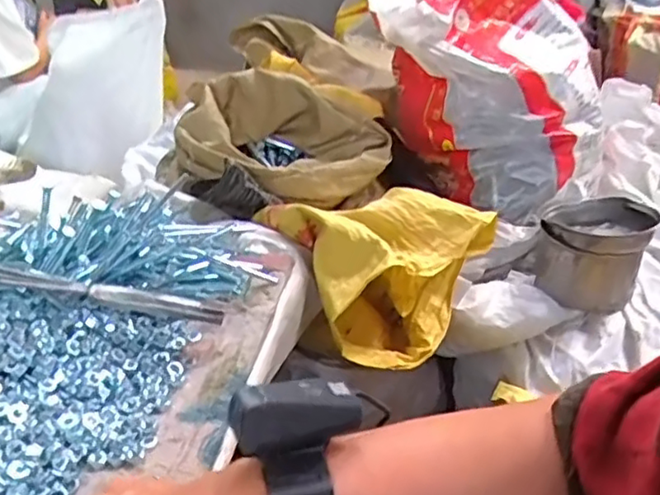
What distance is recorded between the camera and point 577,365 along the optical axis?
2.612 feet

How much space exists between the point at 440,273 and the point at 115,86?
0.859 meters

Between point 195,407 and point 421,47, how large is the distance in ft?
1.950

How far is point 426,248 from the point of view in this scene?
2.523 ft

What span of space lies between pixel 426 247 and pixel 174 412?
379mm

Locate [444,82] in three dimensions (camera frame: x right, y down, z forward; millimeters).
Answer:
(168, -243, 933)

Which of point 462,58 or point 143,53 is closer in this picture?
point 462,58

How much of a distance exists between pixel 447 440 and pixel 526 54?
824 millimetres

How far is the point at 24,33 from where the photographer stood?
1526 mm

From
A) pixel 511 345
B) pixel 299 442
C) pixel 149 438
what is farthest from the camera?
pixel 511 345

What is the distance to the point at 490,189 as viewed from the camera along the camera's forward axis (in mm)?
972

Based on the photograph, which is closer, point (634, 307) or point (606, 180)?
point (634, 307)

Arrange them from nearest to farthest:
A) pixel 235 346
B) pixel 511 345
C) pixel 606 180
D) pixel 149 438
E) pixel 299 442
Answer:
pixel 299 442, pixel 149 438, pixel 235 346, pixel 511 345, pixel 606 180

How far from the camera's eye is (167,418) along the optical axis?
499mm

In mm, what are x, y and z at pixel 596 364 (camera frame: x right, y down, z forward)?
(337, 148, 806)

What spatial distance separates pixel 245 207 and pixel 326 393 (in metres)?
0.487

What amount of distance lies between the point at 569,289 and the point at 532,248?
0.107m

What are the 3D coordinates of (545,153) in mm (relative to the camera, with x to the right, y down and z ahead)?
(324, -142, 955)

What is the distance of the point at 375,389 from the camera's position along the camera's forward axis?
3.020 feet

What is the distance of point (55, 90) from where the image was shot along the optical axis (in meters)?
1.284

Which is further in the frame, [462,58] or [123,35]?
[123,35]

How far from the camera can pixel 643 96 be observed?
1.351m

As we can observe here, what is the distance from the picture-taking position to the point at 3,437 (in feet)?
1.529
